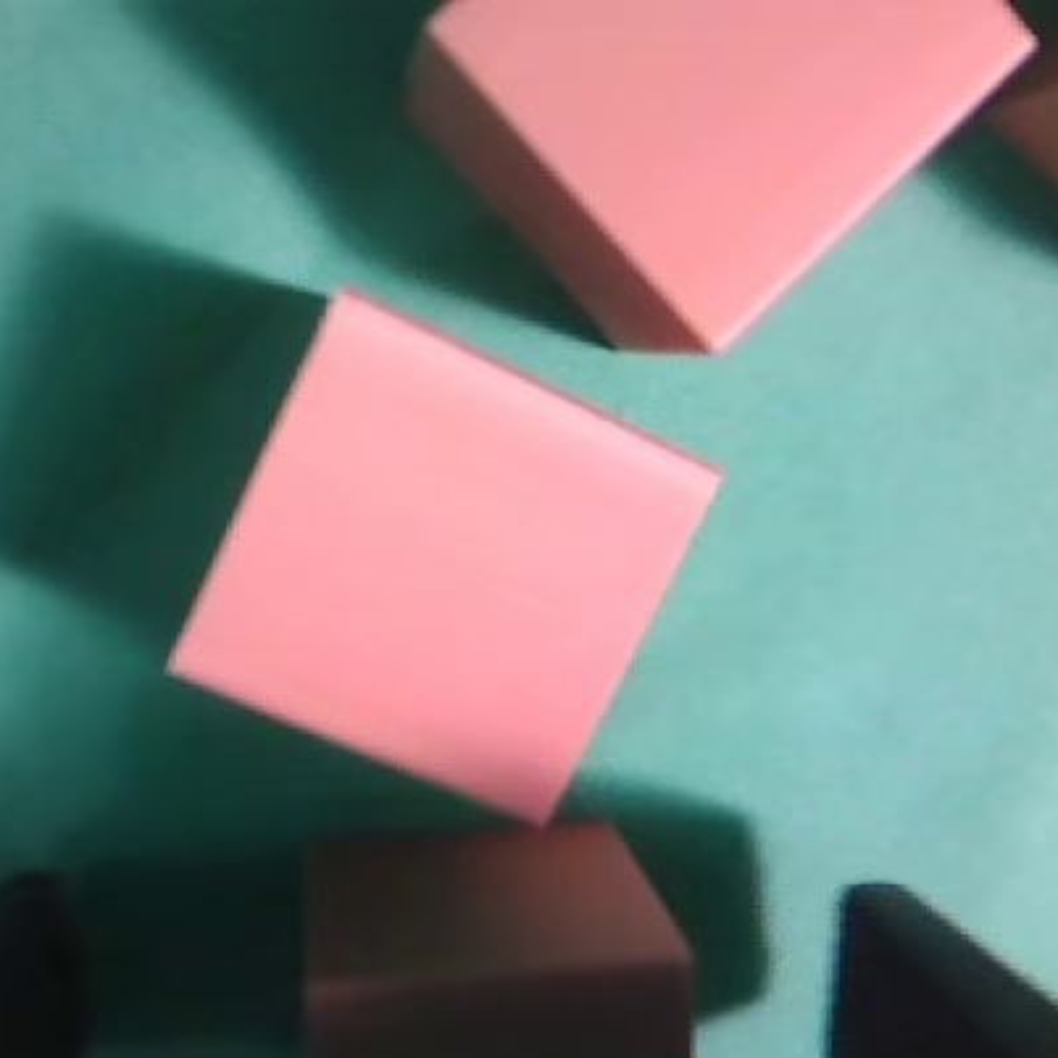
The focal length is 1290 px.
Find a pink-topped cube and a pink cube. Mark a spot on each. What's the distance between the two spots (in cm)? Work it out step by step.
Pink-topped cube: at (451, 551), depth ≈ 9.1 cm
Pink cube: at (680, 151), depth ≈ 8.9 cm
Gap in the image plane ≈ 3.2 cm
Depth gap = 9.1 − 8.9 = 0.2 cm
Total distance = √(gap in the image plane² + depth gap²) = √(3.2² + 0.2²) = 3.2 cm
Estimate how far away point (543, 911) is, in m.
0.107
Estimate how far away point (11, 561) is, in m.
0.116
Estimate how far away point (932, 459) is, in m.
0.126
